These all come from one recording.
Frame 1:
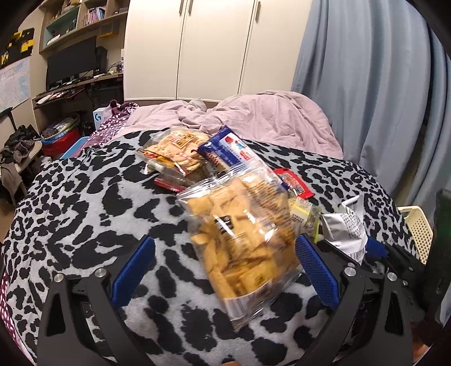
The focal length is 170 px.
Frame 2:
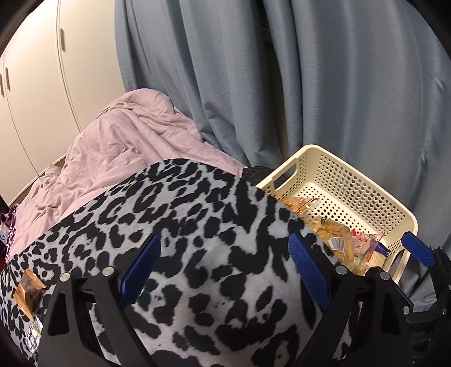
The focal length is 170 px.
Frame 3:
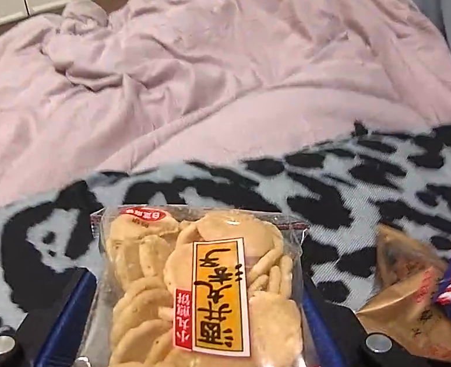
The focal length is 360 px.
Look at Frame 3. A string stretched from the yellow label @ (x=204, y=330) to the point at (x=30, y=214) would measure 0.148 meters.
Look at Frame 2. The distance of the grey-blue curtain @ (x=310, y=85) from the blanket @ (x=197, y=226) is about 0.302 meters.
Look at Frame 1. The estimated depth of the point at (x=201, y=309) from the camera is 0.119 meters.
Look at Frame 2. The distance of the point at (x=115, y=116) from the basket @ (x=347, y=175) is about 0.864 meters.
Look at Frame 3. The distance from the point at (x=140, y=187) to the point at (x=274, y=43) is 0.514 meters.
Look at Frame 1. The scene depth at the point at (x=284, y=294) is 0.135 meters.
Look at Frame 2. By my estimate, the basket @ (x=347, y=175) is 0.279 meters from the camera.
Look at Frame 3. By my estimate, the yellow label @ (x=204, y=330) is 0.086 meters from the camera.
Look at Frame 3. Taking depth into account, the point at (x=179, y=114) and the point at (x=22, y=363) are 0.448 meters apart.
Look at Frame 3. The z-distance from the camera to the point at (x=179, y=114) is 0.490 meters.
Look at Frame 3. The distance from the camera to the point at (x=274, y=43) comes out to 0.619 meters.
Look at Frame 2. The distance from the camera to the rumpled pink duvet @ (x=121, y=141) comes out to 0.574 meters.
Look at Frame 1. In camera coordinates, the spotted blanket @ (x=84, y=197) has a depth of 0.178 meters.
